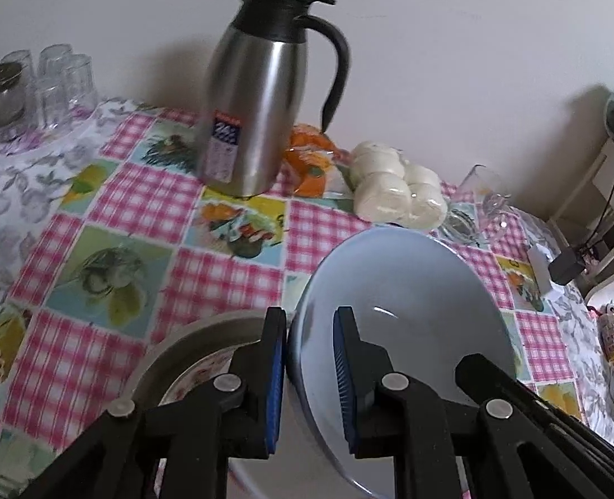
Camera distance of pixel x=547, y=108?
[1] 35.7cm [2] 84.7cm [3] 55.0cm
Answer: [3] 55.0cm
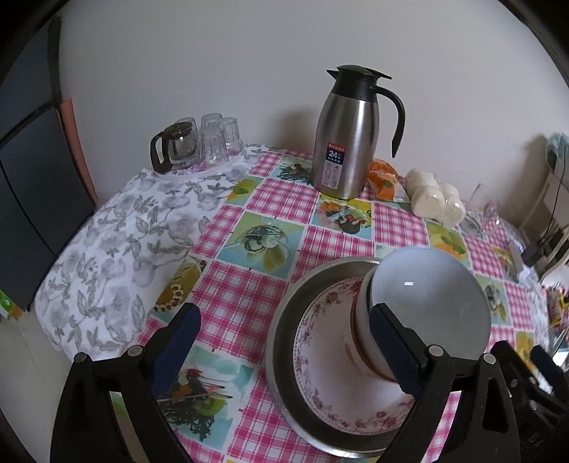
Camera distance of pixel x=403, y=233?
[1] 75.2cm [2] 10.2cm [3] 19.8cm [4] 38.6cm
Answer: [4] 38.6cm
